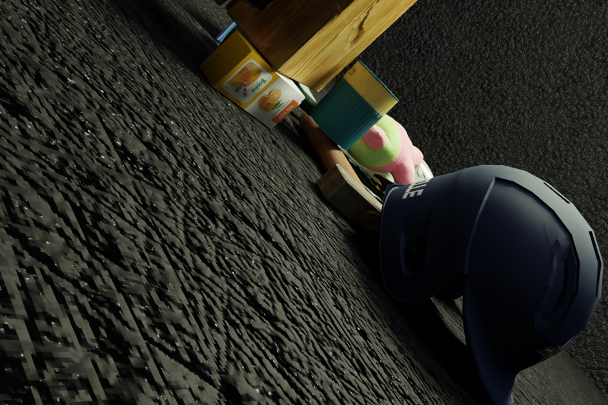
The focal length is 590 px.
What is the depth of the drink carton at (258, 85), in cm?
69.3
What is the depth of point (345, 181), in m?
0.83
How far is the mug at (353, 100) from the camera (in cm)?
86.8
